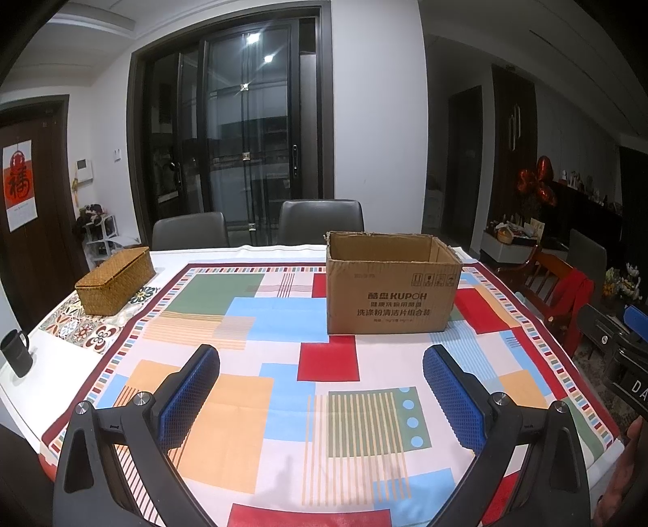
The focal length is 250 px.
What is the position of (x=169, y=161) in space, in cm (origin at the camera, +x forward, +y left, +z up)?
(173.6, 134.3, 101.1)

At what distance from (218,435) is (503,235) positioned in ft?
8.466

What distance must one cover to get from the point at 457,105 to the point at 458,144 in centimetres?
58.4

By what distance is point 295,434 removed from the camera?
0.894 feet

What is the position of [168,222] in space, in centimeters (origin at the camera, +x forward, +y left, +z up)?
(91.4, 65.6, 22.9)

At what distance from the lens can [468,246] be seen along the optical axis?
2.700 m

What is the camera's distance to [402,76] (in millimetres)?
1096

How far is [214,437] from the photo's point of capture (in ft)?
0.842

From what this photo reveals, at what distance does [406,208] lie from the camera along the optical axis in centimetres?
149.6

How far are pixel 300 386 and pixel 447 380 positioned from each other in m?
0.303

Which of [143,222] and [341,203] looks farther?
[143,222]

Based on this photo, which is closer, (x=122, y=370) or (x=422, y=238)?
(x=122, y=370)

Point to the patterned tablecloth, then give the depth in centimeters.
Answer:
[243, 414], 29.6 centimeters

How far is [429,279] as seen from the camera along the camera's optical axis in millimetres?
381

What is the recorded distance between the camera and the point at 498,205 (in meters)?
2.097

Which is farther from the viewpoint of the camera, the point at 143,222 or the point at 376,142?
the point at 143,222

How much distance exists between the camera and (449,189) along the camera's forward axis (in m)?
3.120

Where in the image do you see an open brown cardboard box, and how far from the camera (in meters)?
(392, 299), 0.403 meters

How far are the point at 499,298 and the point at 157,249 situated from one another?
4.069ft

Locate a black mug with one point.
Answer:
(16, 353)

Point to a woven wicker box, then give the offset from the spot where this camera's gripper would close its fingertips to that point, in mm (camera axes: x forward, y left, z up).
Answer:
(116, 280), offset (359, 537, 22)
